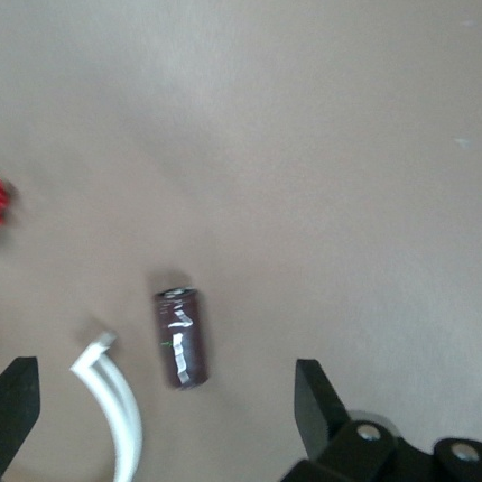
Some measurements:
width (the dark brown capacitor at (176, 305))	0.028 m
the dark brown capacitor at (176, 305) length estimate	0.065 m
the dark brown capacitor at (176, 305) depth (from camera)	0.282 m
